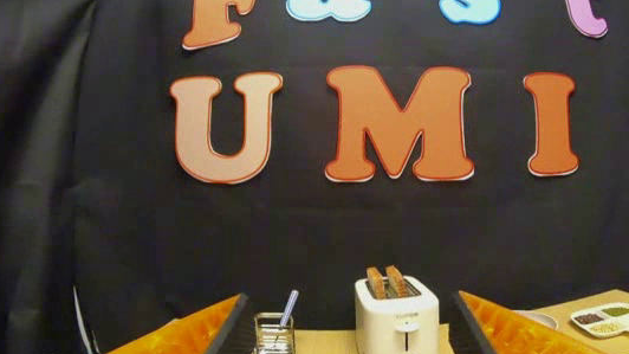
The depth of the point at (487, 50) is 835 millimeters.
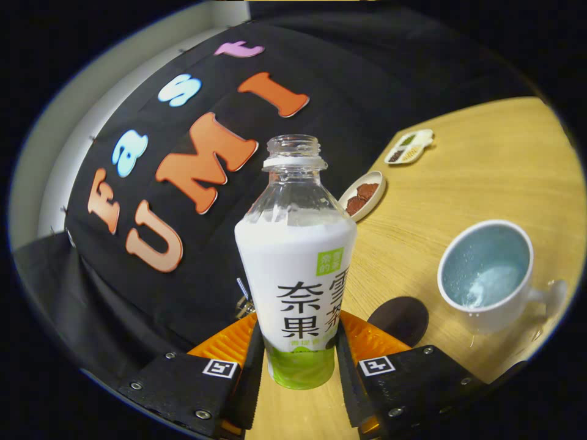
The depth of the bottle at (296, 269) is 78 millimeters.
